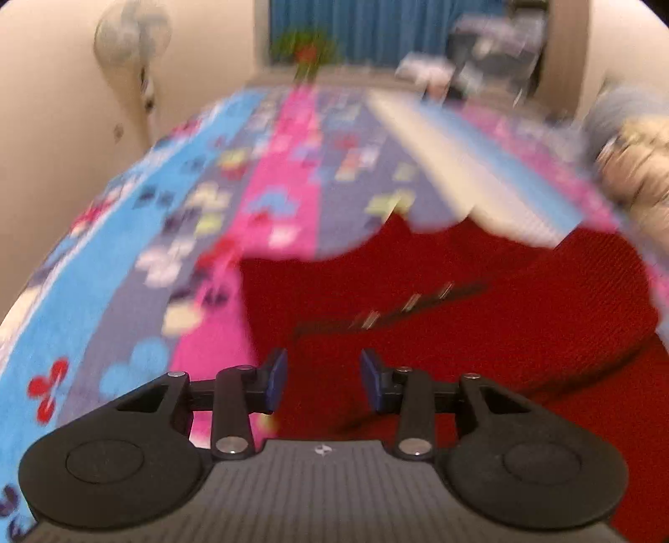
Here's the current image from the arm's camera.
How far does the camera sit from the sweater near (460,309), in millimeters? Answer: 231 mm
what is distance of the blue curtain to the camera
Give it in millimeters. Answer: 1697 mm
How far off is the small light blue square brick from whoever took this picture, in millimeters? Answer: I can't find the small light blue square brick in this picture.
